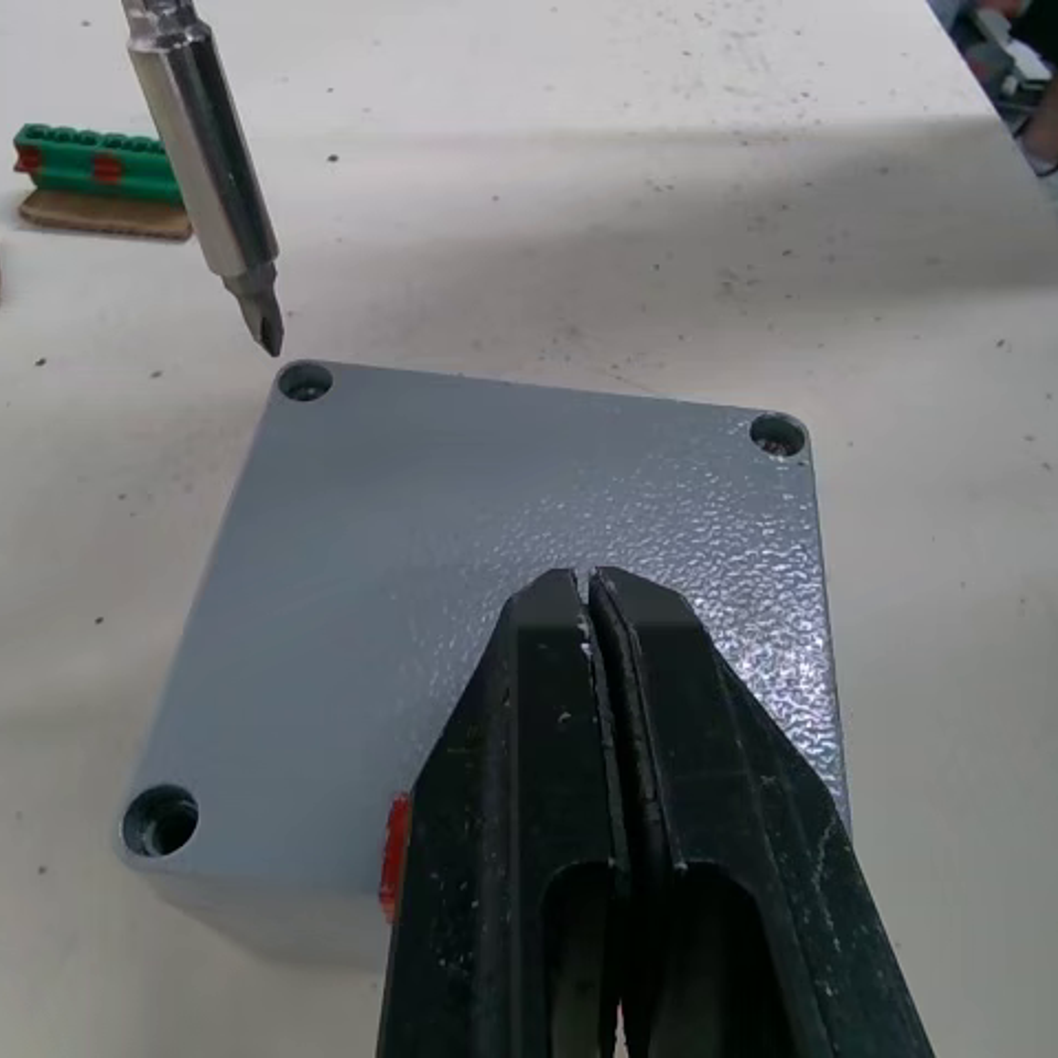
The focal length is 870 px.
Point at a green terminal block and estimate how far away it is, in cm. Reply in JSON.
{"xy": [67, 159], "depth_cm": 21.2}
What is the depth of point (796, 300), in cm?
21.6
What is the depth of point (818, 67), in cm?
28.5
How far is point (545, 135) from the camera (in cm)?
25.1
